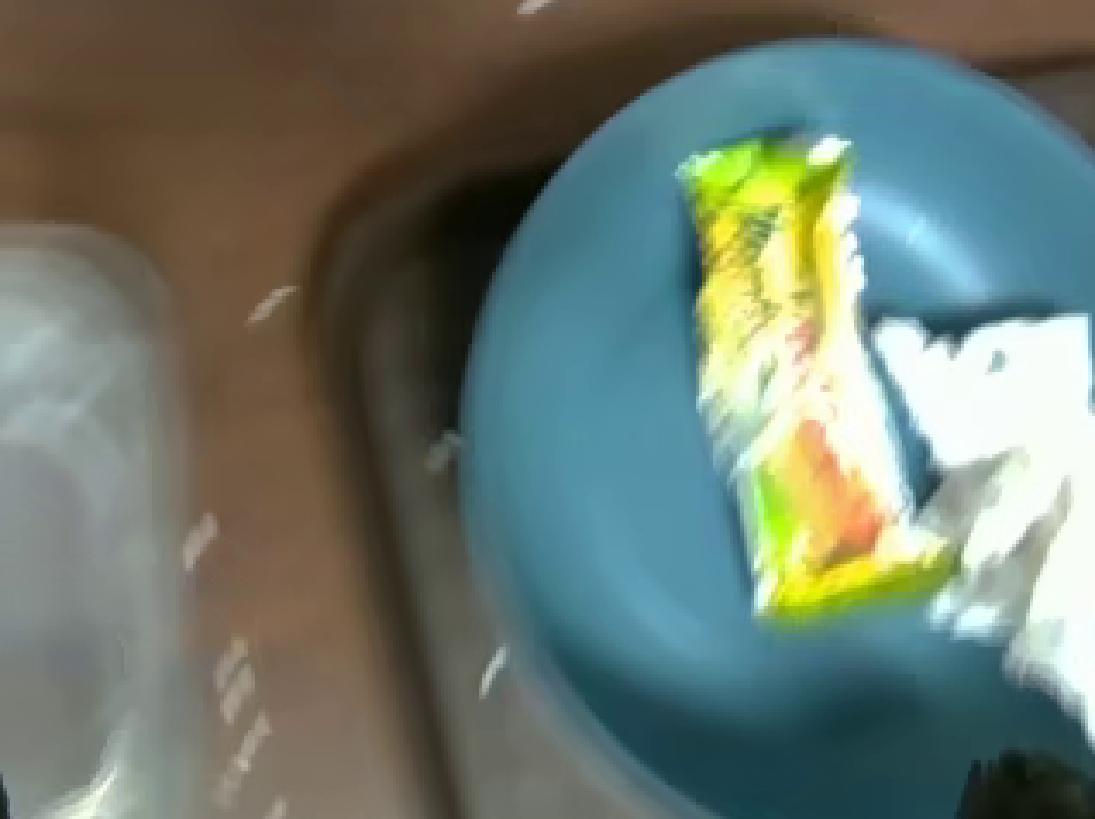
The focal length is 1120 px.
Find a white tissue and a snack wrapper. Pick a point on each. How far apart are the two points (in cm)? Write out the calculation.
White tissue: pixel (1031, 445), depth ≈ 30.1 cm
Snack wrapper: pixel (793, 400), depth ≈ 29.7 cm
Offset across the image ≈ 6.7 cm
Depth offset = 30.1 - 29.7 = 0.4 cm
Straight-line distance = √(offset across the image² + depth offset²) = √(6.7² + 0.4²) = 6.7 cm
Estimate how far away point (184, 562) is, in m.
0.28
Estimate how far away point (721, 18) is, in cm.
33.3
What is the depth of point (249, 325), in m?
0.29
